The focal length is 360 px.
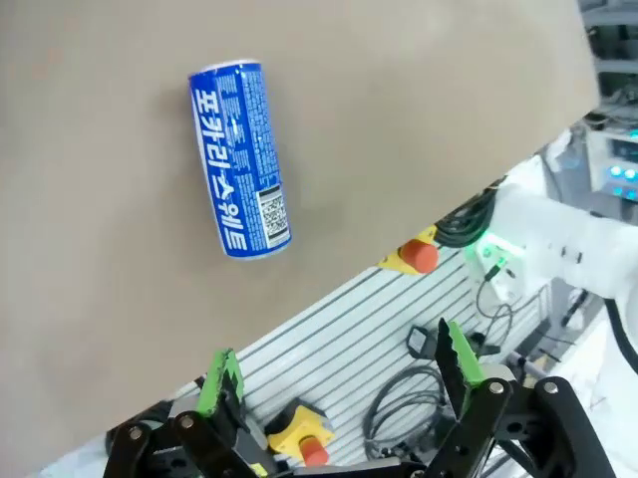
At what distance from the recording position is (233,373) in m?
0.129

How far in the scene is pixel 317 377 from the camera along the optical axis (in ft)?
1.783

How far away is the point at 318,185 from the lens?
0.997ft

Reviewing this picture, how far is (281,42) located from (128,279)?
0.227 m

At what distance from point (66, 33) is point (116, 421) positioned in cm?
35.6

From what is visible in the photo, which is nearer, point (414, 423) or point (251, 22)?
point (251, 22)

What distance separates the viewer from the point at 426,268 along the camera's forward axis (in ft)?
1.399

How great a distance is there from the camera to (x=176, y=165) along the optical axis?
0.840 feet

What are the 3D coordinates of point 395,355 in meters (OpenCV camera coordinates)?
(0.130, 0.189, 0.589)

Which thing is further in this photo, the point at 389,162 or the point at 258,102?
the point at 389,162

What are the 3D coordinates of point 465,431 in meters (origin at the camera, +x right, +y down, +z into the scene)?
(0.037, 0.047, 0.077)

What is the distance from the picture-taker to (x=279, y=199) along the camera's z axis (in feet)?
0.824

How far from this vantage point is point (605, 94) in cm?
152.8

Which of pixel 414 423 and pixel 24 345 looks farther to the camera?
pixel 414 423

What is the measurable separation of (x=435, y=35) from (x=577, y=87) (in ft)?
0.959

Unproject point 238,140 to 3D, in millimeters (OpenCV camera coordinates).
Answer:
(-51, -66, 219)

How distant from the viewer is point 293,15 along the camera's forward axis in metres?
0.251

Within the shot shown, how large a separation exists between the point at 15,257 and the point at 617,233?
67.2 centimetres

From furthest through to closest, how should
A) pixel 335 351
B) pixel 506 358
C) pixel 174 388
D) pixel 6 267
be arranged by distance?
pixel 506 358 > pixel 335 351 > pixel 174 388 > pixel 6 267

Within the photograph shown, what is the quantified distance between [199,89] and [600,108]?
7.653ft

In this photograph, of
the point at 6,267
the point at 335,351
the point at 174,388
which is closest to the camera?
the point at 6,267

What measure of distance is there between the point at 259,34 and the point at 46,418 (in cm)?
41.7

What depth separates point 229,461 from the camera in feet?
0.260
